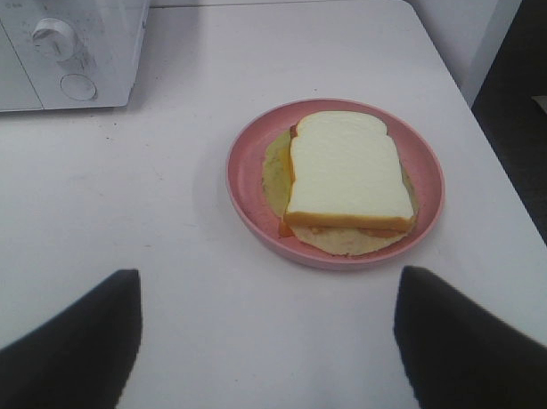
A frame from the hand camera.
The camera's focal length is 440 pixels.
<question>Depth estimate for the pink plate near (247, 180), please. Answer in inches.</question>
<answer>17.6in</answer>
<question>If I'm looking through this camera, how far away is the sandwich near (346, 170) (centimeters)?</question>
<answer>40.2cm</answer>
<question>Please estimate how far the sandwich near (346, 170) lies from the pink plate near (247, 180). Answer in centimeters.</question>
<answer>10.3cm</answer>
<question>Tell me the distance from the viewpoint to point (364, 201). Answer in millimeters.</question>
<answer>383mm</answer>
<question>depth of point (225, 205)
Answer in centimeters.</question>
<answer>43.9cm</answer>
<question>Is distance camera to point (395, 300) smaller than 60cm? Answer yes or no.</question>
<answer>yes</answer>
